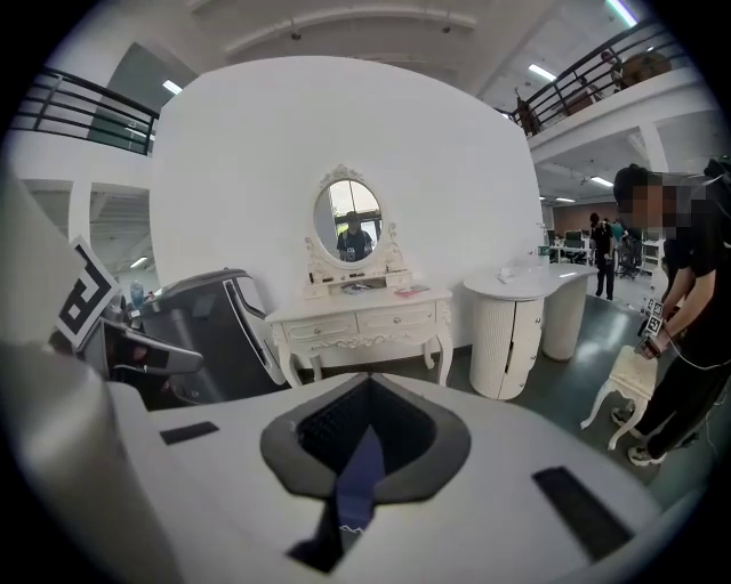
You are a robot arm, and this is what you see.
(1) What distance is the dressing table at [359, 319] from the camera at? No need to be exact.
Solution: Around 86 cm
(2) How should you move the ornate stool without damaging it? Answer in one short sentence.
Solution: Grip it firmly by the seat, lift it clear of the floor rather than dragging it, and set it down gently on all its legs.
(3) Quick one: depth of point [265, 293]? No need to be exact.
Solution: Around 122 cm
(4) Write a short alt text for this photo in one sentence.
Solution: Fisheye view of an ornate white vanity with an oval mirror against a white wall, with a person in black bending over at the right.
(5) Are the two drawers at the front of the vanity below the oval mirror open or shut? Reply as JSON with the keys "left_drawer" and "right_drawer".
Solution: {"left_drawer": "shut", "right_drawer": "shut"}
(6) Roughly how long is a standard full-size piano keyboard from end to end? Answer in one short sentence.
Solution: A standard 88-key piano keyboard is about 1.2 metres (4 feet) long.
